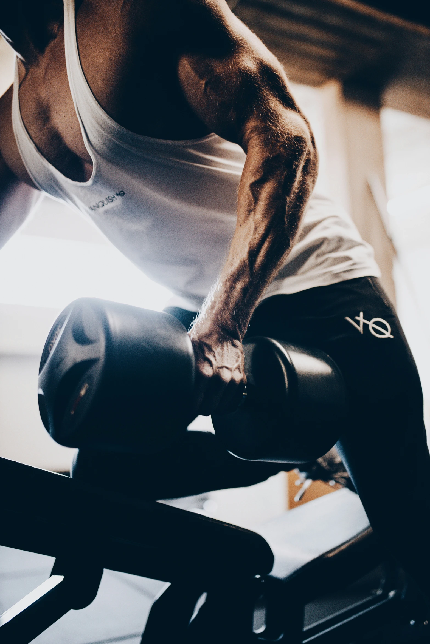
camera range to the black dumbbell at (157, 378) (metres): 0.631
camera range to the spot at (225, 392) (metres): 0.722
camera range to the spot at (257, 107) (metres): 0.837
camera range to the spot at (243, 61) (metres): 0.846
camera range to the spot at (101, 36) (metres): 0.931
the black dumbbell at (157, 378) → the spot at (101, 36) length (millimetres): 619
